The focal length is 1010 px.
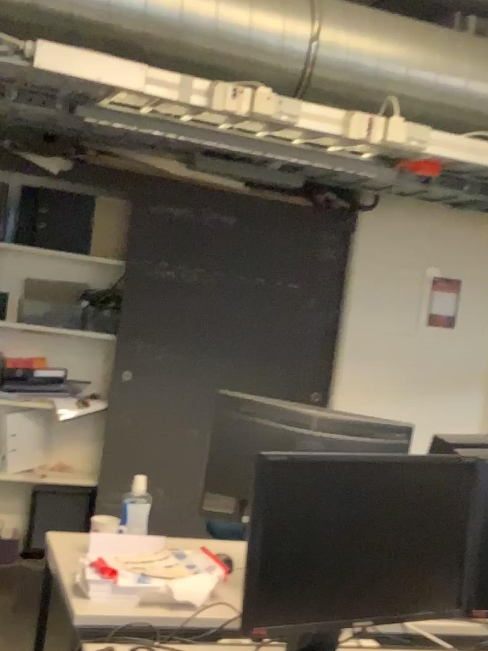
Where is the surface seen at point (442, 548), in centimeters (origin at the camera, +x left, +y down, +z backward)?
(-43, 48, -214)

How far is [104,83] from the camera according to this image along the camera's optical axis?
3267 mm

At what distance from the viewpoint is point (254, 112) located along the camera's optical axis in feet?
11.2

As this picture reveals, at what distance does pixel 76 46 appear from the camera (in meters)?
3.31

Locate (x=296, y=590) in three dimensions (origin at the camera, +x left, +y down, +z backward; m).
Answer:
(-0.10, 0.53, -1.98)

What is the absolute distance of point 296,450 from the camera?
2134mm

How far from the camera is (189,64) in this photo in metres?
3.44

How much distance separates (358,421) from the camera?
2.61 metres

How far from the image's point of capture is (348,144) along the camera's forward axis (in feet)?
12.4

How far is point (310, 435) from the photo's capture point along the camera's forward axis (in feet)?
8.30

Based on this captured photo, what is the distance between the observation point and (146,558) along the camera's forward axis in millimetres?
2734

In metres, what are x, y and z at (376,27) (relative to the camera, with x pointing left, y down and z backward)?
(-0.49, -1.09, -3.73)
